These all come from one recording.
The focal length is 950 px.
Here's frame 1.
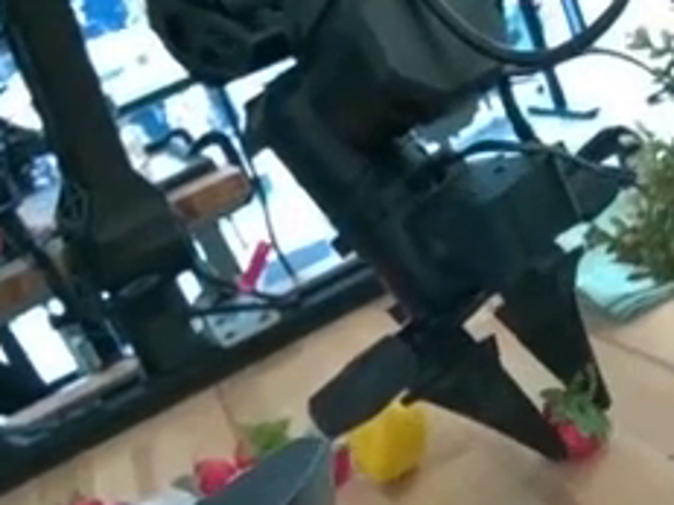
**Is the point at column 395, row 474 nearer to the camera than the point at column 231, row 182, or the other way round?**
the point at column 395, row 474

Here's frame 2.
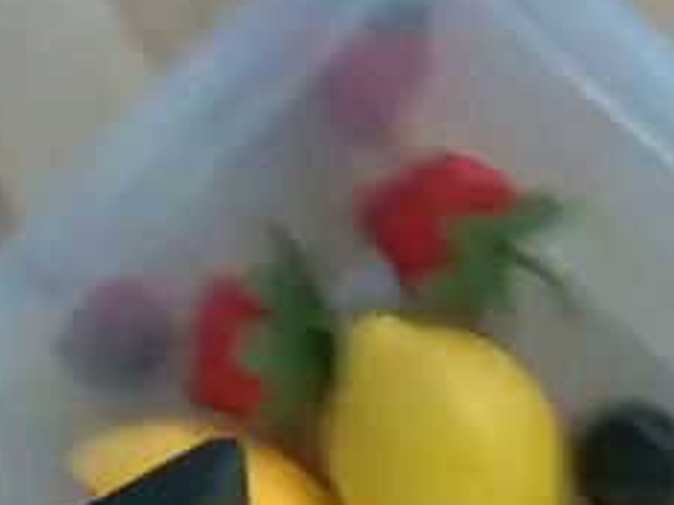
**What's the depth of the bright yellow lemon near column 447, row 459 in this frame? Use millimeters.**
161 mm

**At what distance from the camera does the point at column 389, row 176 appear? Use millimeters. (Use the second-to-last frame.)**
426 mm

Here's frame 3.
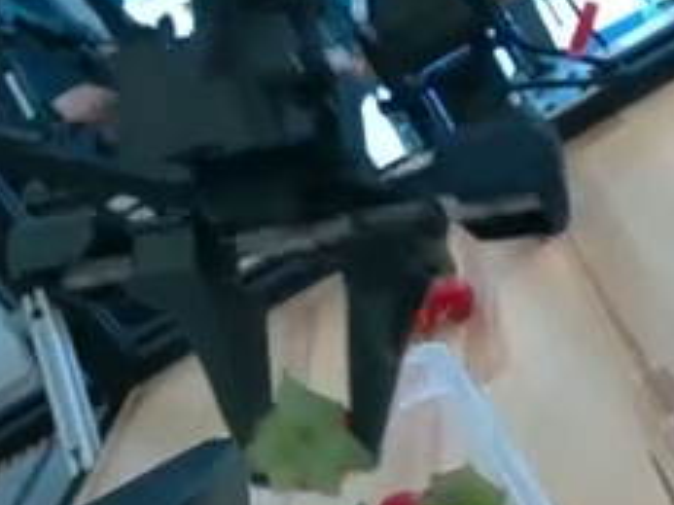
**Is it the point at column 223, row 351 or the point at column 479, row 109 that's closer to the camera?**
the point at column 223, row 351

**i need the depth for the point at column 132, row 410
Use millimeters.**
756 mm

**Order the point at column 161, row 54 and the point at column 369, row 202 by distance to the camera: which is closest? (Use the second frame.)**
the point at column 369, row 202

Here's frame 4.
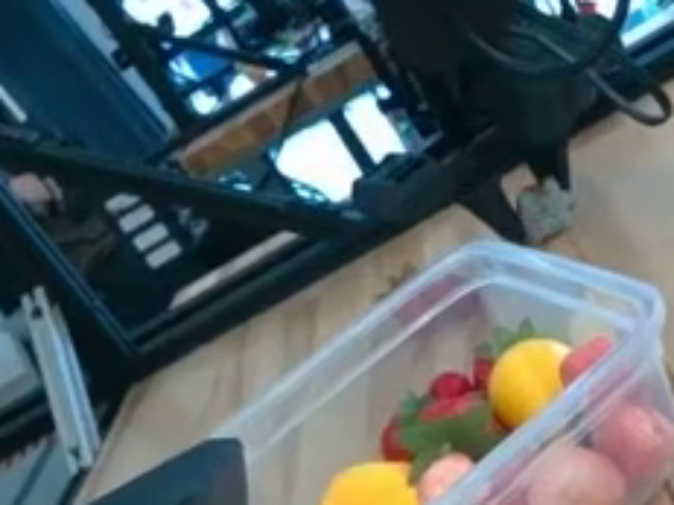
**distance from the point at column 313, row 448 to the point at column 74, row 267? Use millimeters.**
406 mm

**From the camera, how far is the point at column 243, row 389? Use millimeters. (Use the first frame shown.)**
725 mm

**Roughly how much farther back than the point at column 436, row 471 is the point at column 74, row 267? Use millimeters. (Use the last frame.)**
450 mm

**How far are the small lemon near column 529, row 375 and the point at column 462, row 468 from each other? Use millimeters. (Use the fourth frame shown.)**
54 mm

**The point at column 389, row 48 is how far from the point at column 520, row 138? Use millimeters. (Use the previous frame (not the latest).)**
404 mm

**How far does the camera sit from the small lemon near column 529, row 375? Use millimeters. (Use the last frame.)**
369 mm

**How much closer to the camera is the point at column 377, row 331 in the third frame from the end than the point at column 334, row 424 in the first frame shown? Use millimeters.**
242 mm

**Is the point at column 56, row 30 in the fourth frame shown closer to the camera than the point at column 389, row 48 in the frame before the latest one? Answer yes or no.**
no

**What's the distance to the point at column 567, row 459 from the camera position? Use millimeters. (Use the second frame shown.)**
194 mm

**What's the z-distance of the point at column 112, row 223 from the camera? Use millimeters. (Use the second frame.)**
223 mm

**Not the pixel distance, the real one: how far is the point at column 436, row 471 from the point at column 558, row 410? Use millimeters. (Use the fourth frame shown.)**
66 mm

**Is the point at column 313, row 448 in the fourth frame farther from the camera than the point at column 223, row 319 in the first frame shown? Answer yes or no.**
no

